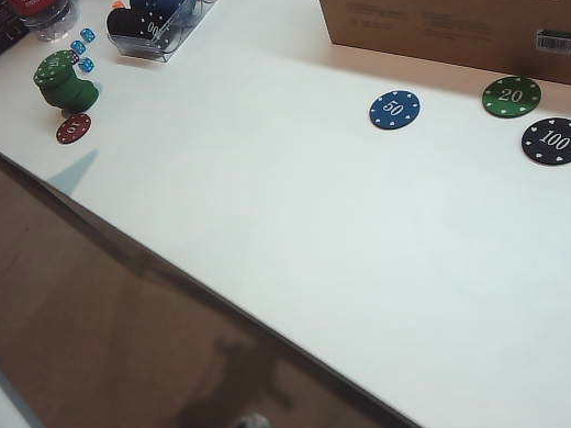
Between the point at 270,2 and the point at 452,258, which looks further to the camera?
the point at 270,2

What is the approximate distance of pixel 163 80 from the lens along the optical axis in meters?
0.518

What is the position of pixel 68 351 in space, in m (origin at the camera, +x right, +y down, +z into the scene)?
(-0.501, 0.319, 1.165)

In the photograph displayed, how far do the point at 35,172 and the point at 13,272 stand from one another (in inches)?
40.76

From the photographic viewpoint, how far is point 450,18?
0.363m

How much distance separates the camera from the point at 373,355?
286mm

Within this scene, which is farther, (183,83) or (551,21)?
(183,83)

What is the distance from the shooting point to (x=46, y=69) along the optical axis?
49.7 cm

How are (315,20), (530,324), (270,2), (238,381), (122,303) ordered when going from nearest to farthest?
(530,324) < (315,20) < (270,2) < (238,381) < (122,303)

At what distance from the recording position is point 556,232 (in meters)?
0.291

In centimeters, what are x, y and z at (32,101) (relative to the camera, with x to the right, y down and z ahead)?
(-28.6, -12.7, 58.1)

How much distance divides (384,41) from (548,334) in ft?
0.876

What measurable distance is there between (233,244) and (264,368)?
66.4cm

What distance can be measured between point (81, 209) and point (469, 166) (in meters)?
0.327

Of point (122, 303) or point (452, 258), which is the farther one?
point (122, 303)

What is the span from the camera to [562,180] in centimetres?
30.8

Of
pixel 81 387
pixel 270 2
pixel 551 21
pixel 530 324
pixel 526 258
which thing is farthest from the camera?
pixel 81 387

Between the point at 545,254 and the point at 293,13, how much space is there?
1.128 feet

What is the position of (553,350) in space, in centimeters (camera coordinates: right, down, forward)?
(14.0, 7.1, 25.6)

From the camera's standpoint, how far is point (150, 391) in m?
1.030

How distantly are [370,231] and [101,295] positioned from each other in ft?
3.422

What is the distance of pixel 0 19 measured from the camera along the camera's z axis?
25.99 inches

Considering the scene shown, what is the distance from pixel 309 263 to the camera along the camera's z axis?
336 mm
